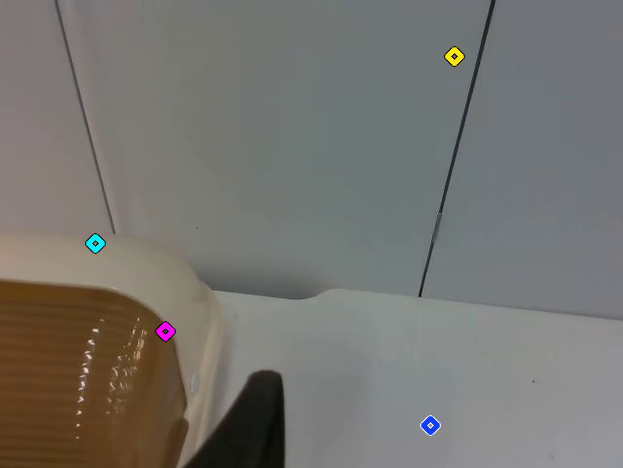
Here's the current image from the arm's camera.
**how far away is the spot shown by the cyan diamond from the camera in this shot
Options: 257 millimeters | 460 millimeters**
460 millimeters

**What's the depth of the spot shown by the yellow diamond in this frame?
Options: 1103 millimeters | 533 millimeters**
533 millimeters

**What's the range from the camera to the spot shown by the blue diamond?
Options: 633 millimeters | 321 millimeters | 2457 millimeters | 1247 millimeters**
633 millimeters

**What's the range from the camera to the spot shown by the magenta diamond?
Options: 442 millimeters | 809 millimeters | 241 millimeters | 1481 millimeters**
442 millimeters

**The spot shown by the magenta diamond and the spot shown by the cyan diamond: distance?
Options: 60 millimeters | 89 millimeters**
89 millimeters

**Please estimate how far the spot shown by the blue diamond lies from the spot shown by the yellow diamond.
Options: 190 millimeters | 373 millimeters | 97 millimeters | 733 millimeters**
373 millimeters

